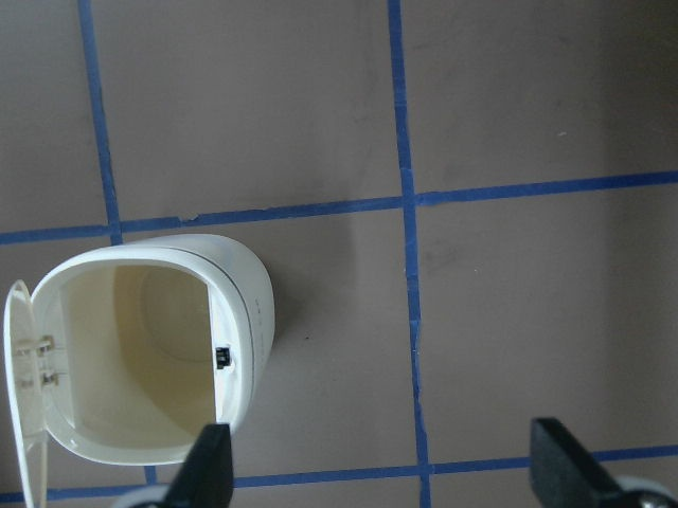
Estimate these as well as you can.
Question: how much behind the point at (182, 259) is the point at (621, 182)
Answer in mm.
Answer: 122 millimeters

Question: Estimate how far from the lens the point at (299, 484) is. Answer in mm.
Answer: 438 millimeters

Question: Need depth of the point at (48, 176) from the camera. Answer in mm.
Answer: 397 millimeters

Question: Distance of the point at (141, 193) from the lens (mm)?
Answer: 400 millimeters

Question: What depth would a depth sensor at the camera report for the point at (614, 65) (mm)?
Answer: 380 millimeters

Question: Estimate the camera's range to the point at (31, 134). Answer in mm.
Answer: 391 millimeters

